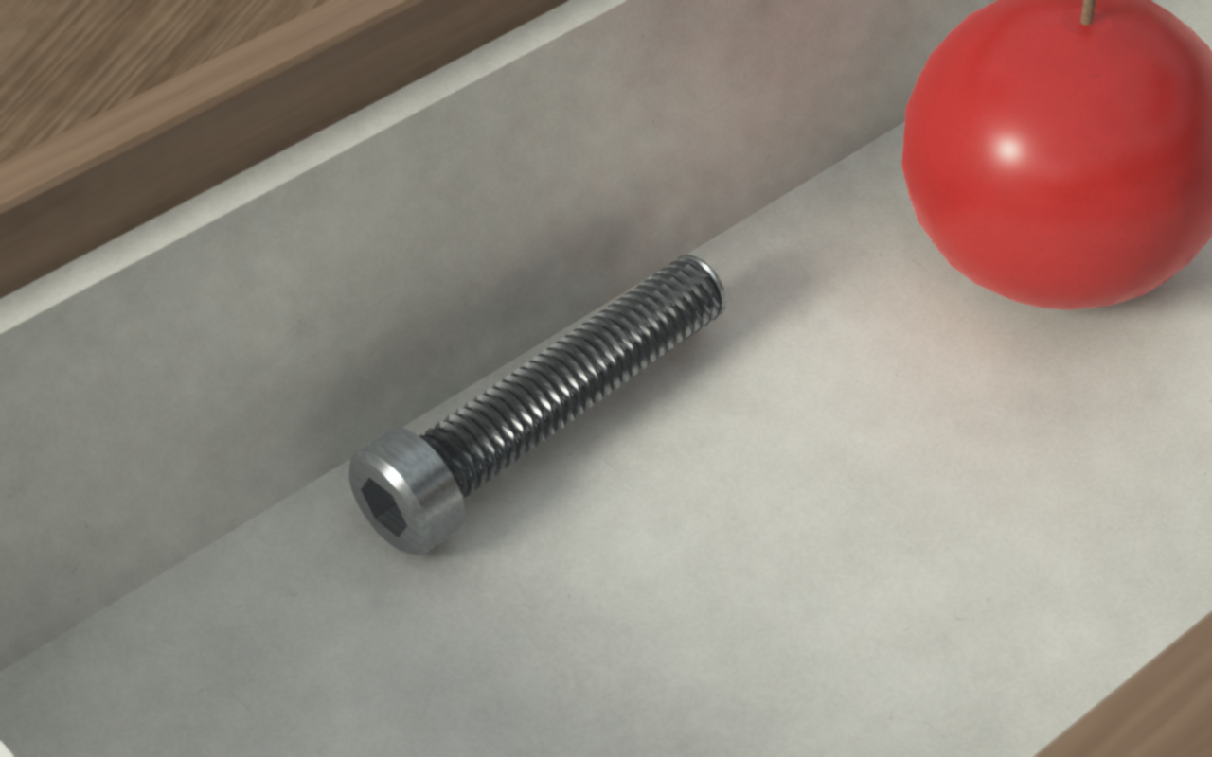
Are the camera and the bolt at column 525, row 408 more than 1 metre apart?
nope

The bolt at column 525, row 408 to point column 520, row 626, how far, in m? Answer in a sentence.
A string stretched from the bolt at column 525, row 408 to point column 520, row 626 would measure 0.046 metres.

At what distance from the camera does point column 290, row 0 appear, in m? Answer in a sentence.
Along the camera's viewing axis, point column 290, row 0 is 2.922 metres out.

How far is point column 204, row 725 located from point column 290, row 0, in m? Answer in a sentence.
Point column 204, row 725 and point column 290, row 0 sit about 2.559 metres from each other.

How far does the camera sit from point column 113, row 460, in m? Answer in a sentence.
The distance from the camera to point column 113, row 460 comes out to 0.443 metres.

